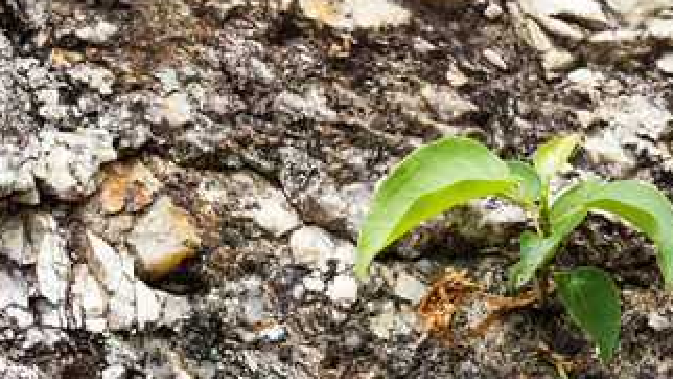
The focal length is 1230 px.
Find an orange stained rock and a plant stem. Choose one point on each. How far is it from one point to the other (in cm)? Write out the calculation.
Orange stained rock: at (164, 239), depth ≈ 43.4 cm
Plant stem: at (544, 269), depth ≈ 43.5 cm
Gap in the image plane ≈ 13.5 cm
Depth gap = 43.5 - 43.4 = 0.1 cm
Total distance = √(gap in the image plane² + depth gap²) = √(13.5² + 0.1²) = 13.5 cm
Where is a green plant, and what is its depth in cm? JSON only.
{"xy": [548, 218], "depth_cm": 42.0}
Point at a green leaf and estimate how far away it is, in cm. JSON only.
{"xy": [429, 191], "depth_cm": 39.3}
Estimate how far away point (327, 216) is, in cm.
45.2
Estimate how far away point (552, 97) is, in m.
0.479
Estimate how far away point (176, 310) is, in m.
0.428
